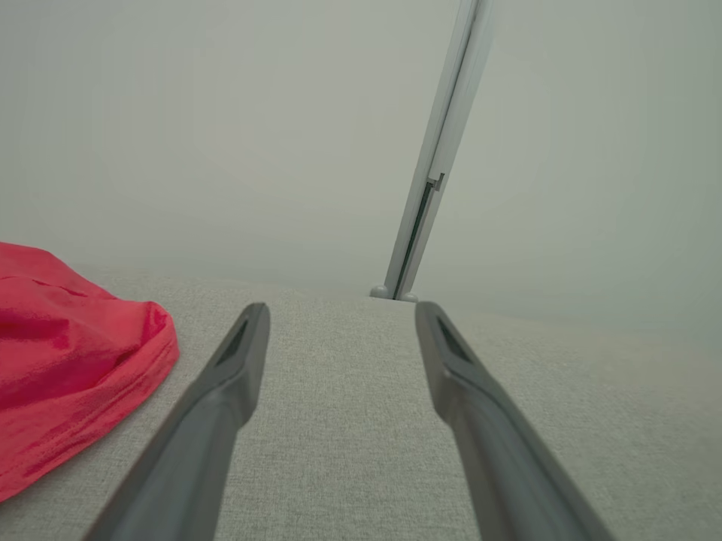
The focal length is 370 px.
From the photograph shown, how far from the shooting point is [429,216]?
74.7 cm

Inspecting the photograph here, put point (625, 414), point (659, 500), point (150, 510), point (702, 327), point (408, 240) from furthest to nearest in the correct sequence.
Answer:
1. point (702, 327)
2. point (408, 240)
3. point (625, 414)
4. point (659, 500)
5. point (150, 510)

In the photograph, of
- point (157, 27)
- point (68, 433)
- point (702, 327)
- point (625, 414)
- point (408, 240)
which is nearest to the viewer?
point (68, 433)

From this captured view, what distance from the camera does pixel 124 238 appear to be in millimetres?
705

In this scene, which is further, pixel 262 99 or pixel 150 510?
pixel 262 99

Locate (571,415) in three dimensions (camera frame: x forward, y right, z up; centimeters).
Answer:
(32.2, 18.7, -12.9)

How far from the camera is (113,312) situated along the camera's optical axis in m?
0.268

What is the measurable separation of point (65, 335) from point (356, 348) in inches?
8.99

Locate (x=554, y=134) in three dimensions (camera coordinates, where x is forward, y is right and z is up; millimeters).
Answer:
(699, 361, 255)

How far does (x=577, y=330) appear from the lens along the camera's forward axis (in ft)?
1.756

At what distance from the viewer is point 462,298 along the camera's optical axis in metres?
0.826

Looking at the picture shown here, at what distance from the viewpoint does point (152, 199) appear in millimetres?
679

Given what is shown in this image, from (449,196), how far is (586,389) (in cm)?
45.5

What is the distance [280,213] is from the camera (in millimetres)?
721

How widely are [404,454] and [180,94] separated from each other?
2.141 feet

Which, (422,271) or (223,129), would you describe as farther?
(422,271)

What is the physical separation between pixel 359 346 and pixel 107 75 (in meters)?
0.616

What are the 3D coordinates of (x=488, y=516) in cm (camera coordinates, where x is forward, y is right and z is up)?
(5.9, 2.1, -4.1)

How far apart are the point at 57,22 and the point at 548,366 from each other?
85.2 centimetres

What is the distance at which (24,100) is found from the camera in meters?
0.584

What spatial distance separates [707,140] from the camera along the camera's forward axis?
72.4 centimetres

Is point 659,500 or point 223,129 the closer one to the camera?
point 659,500

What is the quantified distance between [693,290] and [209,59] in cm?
114.2
